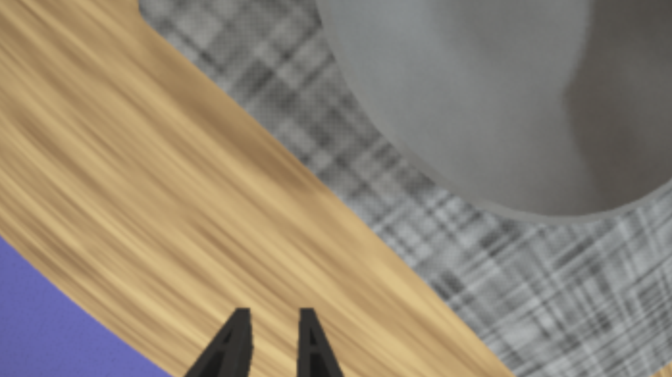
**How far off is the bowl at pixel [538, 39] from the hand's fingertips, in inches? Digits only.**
4.9

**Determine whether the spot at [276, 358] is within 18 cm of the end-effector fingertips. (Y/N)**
Y

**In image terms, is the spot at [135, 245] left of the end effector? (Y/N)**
Y

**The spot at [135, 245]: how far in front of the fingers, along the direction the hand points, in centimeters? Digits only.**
6.6

